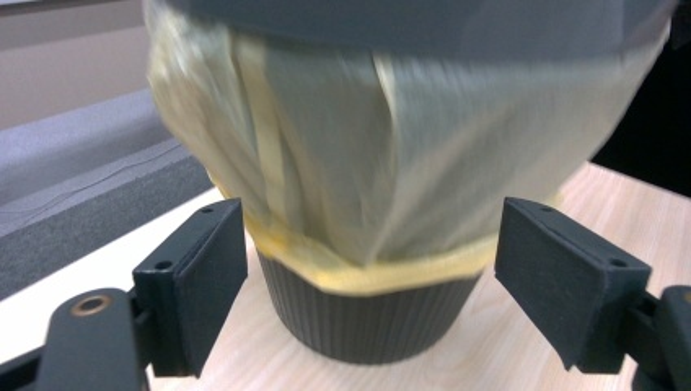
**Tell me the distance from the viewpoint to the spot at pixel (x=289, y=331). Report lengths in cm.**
32.0 cm

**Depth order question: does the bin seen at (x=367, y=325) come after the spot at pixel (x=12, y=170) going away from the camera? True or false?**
false

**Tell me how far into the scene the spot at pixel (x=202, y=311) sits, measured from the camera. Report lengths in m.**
0.074 m

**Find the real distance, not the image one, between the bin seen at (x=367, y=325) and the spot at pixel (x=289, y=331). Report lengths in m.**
0.101 m

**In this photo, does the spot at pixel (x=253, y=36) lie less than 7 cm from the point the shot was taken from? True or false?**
false

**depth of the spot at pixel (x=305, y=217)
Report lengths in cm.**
18.3 cm

